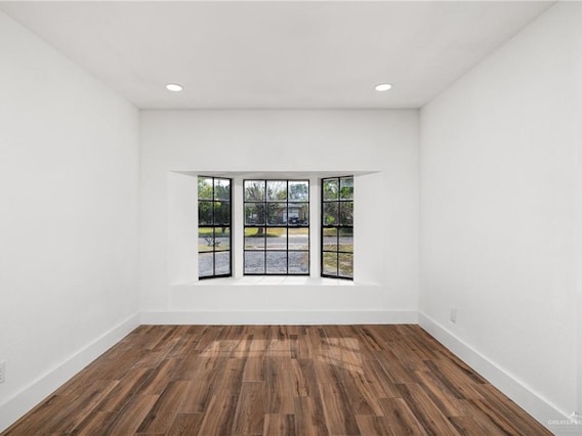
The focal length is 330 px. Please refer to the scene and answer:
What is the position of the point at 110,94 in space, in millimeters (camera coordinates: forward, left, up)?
(2979, 1667, 1137)

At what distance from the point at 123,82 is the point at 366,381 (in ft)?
10.4

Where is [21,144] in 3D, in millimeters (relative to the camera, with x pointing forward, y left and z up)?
(1962, 1655, 449)

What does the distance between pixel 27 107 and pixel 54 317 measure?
1415mm

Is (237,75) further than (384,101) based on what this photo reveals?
No

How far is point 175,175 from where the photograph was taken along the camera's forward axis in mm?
3728

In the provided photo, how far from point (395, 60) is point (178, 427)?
9.52 feet

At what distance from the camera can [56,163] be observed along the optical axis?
2.28 metres

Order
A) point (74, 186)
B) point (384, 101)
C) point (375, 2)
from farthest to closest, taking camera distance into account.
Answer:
point (384, 101)
point (74, 186)
point (375, 2)

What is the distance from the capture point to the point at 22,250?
1.97 m

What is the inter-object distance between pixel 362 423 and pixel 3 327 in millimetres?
2148

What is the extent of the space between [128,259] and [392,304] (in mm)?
2908

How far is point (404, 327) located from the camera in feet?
12.0

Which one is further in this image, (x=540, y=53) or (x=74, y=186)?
(x=74, y=186)

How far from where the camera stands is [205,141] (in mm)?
3659

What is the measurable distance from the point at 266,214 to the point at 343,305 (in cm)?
156

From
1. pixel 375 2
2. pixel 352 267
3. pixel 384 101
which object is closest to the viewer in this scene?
pixel 375 2

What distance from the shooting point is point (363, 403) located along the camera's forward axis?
2142 millimetres

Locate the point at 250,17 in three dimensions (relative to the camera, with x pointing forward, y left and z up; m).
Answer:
(1.98, 0.25, 1.20)

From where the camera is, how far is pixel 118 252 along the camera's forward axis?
313 centimetres

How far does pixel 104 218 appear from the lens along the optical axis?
288 cm

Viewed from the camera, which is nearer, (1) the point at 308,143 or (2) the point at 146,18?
(2) the point at 146,18

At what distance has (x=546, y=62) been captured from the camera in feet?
6.50
